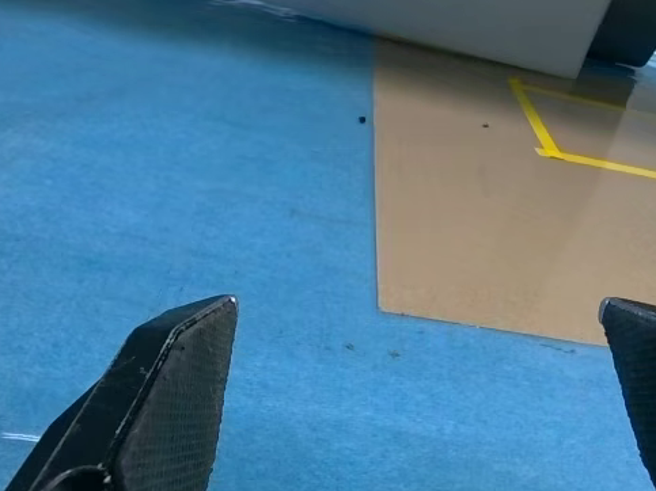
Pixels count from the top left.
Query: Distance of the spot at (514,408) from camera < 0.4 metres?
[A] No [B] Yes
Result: [B] Yes
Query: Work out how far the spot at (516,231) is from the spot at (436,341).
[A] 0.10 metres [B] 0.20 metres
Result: [A] 0.10 metres
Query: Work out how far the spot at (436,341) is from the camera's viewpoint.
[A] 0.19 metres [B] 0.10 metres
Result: [A] 0.19 metres
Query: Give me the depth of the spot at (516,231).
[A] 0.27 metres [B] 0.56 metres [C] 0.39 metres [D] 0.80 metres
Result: [A] 0.27 metres
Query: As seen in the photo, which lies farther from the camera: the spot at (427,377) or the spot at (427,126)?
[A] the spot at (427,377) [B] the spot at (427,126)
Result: [B] the spot at (427,126)
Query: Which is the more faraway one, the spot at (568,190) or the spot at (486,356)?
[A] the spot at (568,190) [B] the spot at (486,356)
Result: [A] the spot at (568,190)
